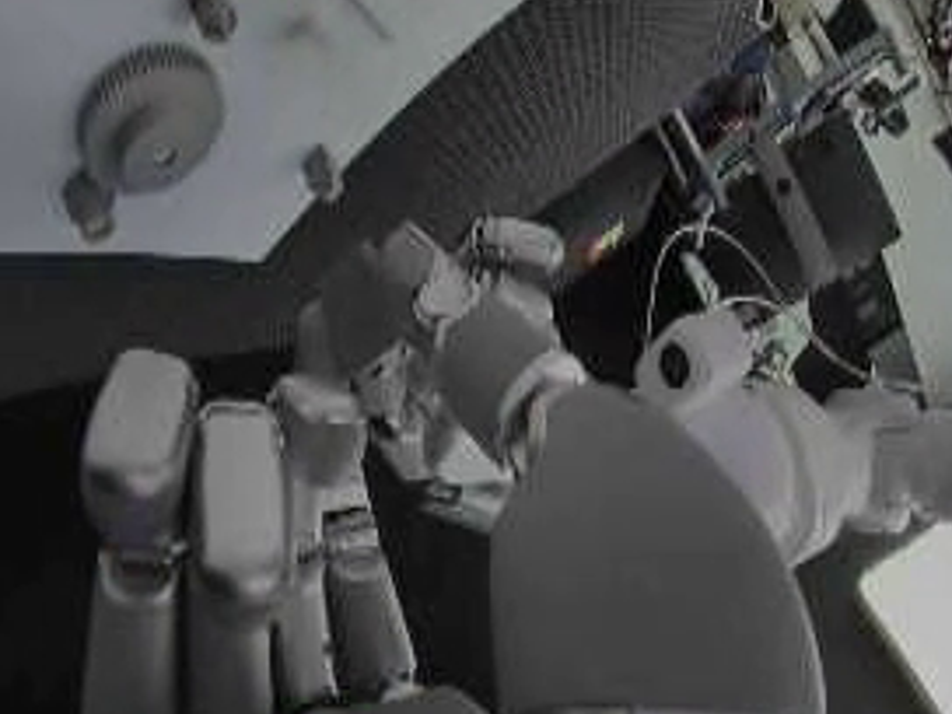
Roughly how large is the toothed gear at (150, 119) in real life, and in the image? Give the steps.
True size ≈ 4.7 cm
Edges: (150, 47), (150, 190)
Size in the image = 190 − 47 = 143 px
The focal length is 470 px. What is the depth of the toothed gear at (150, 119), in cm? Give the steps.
Depth = focal length × true size / size in the image = 470 × 4.7 / 143 = 15.4 cm
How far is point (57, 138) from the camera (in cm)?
13.6
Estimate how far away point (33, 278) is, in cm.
18.8
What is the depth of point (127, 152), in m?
0.14
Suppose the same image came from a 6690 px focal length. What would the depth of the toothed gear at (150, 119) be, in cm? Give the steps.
Depth = focal length × true size / size in the image = 6690 × 4.7 / 143 = 219.9 cm
